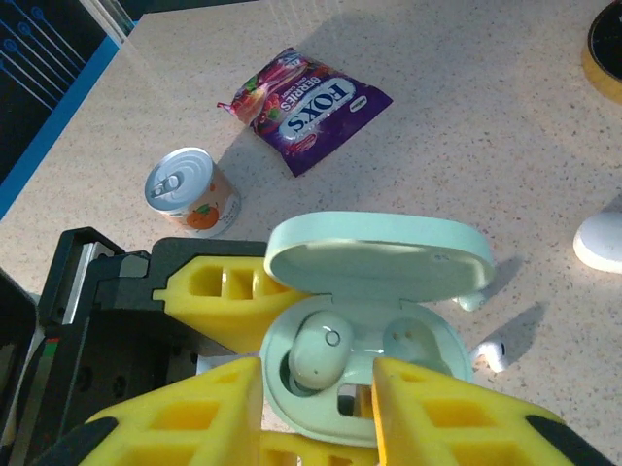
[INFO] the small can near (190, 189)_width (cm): 6.6
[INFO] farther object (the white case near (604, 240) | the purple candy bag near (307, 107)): purple candy bag
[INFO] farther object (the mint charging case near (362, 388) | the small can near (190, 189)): small can
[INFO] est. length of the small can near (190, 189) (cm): 9.7
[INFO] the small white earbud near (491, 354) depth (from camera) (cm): 26.4
